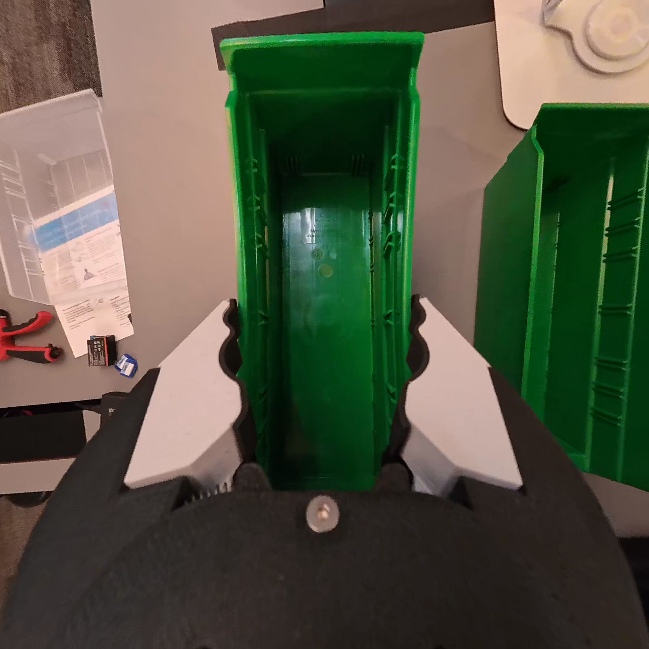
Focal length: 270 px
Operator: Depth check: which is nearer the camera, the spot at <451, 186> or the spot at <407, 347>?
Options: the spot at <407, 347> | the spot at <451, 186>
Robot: the spot at <407, 347>
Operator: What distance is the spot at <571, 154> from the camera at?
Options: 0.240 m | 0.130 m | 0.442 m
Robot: 0.240 m
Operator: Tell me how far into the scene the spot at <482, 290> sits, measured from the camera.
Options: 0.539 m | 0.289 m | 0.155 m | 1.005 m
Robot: 0.289 m
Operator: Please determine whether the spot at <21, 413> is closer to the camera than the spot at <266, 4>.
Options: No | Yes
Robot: No
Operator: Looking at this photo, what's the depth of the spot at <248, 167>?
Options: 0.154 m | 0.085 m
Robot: 0.154 m
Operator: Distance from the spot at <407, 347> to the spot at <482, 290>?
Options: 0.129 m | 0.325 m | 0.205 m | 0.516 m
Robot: 0.205 m
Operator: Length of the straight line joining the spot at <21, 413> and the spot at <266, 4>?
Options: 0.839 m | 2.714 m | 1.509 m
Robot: 0.839 m
